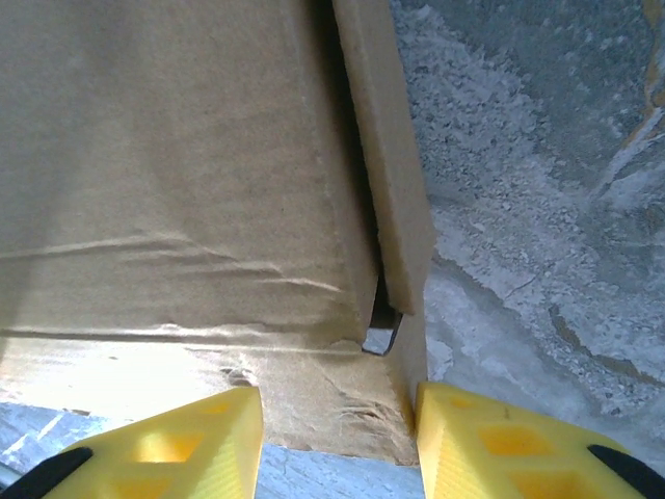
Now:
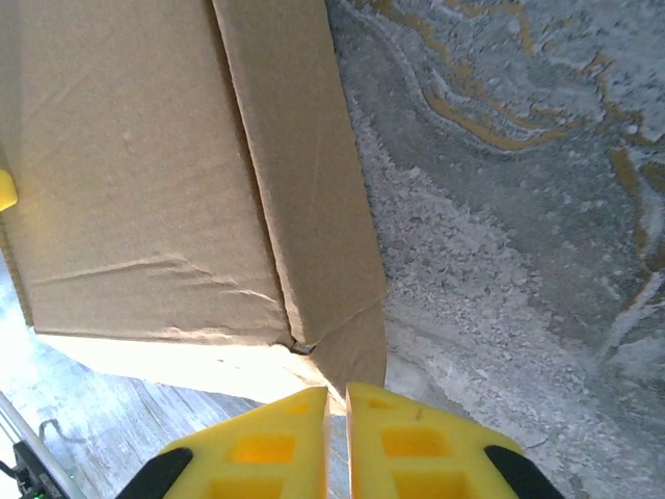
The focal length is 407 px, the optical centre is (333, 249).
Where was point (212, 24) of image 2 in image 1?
out of view
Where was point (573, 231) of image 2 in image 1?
[589, 71]
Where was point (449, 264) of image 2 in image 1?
[455, 117]
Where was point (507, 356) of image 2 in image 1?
[506, 206]
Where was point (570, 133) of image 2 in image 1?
out of view
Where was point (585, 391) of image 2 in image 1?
[575, 228]
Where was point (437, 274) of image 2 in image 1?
[441, 130]
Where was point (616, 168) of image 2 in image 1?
[642, 1]
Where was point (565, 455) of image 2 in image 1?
[548, 289]
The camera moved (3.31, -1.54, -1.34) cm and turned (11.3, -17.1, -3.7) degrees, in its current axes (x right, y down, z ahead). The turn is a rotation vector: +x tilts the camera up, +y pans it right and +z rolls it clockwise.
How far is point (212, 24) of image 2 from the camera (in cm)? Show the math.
In image 1: out of view, so can't triangulate
Depth by eye: about 8.9 cm
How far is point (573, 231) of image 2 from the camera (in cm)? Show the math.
In image 1: (589, 71)
Lens distortion: small
With the camera's turn undone = (589, 71) rotated by (-11.3, 17.1, 3.7) degrees = (787, 149)
Shift in x = 787 - 573 = 214 px
Pixels from centre = 787 - 333 = 454 px
Depth = (focal length * move right - pixels from centre * move ahead) / shift = (407 * 3.31 - 454 * (-1.34)) / 214 = (1347.17 - (-608.36)) / 214 = 1955.53 / 214 = 9.1 cm
